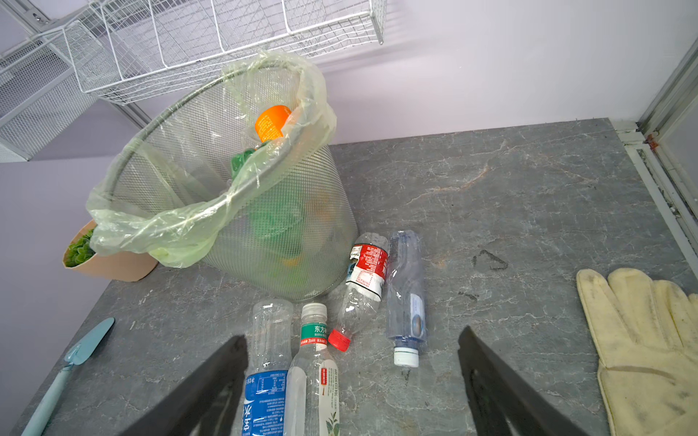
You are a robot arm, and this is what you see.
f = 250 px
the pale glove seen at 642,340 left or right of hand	right
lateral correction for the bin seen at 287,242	left
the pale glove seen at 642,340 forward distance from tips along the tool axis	126 millimeters
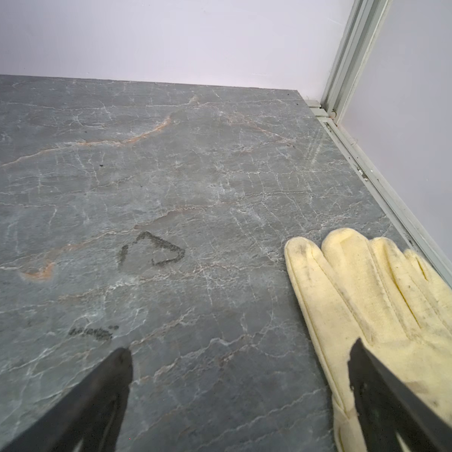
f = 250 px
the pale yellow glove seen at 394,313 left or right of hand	right
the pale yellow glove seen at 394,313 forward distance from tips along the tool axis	71 millimeters
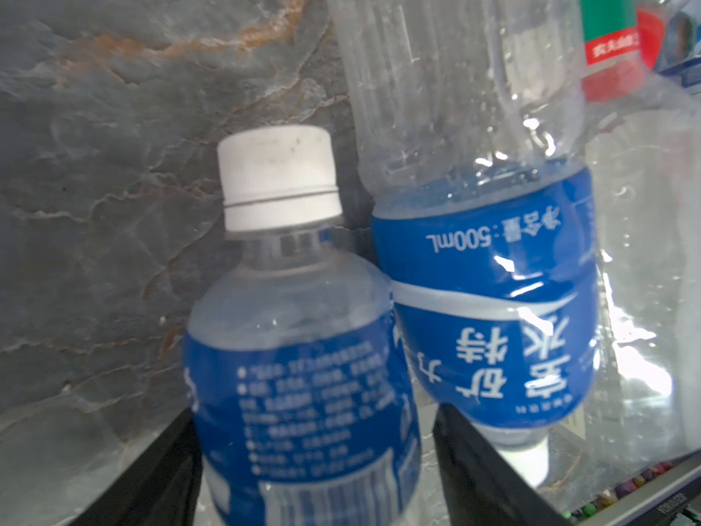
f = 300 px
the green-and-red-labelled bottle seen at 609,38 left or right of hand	right
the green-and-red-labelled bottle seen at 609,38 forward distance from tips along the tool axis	64 millimeters
